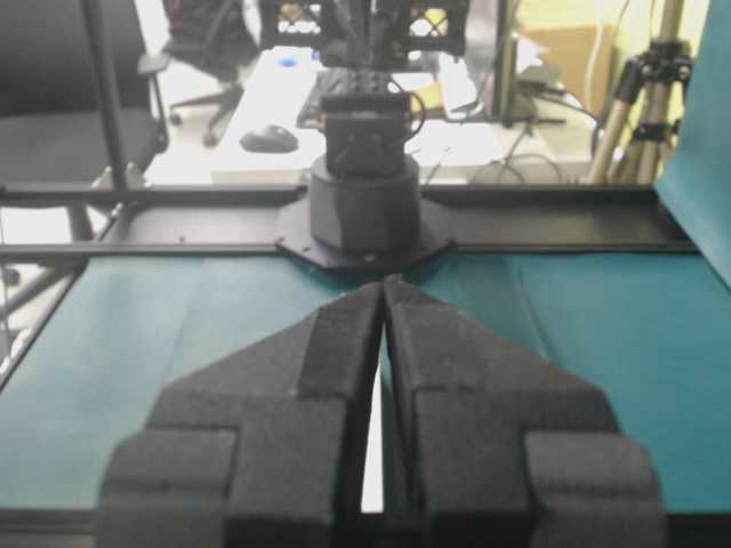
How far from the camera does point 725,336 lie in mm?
577

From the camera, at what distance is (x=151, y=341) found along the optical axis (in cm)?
57.0

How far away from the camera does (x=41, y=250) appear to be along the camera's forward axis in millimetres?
685

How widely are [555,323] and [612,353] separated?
0.171 feet

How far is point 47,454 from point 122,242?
0.28 meters

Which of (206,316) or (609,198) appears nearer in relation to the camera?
(206,316)

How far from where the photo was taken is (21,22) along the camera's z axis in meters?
1.82

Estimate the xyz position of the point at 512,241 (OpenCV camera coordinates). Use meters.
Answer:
(0.144, -0.041, 0.705)

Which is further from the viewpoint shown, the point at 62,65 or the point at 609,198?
the point at 62,65

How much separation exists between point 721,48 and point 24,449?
0.59 m

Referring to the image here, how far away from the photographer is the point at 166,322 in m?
0.59

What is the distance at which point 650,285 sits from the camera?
644 mm

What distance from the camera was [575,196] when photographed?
0.80 meters

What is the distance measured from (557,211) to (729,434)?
34.6cm

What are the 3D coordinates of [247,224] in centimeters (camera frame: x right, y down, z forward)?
(-11.7, -6.2, 76.7)

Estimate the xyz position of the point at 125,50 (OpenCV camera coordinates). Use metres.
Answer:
(-0.601, -0.597, 1.892)

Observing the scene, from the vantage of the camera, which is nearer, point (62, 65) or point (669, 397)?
point (669, 397)

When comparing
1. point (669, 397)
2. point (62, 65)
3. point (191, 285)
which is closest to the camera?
point (669, 397)

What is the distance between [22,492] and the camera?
17.43 inches

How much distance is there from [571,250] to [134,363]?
1.314ft

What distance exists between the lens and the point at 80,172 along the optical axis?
5.290 feet

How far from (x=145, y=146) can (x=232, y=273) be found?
119.6 cm

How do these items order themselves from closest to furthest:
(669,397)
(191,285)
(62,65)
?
1. (669,397)
2. (191,285)
3. (62,65)
